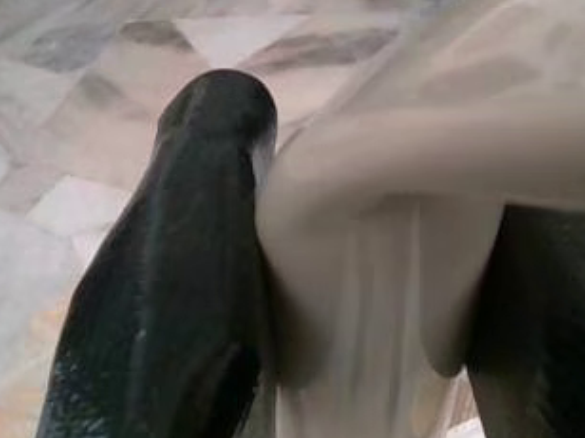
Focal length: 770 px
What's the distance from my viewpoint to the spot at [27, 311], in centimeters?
106.4

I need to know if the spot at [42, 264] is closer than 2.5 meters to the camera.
Yep.

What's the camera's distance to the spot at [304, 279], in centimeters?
6.7

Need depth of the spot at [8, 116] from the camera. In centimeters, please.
138.9

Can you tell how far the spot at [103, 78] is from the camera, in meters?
1.387

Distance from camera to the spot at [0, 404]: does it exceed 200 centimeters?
Nope.

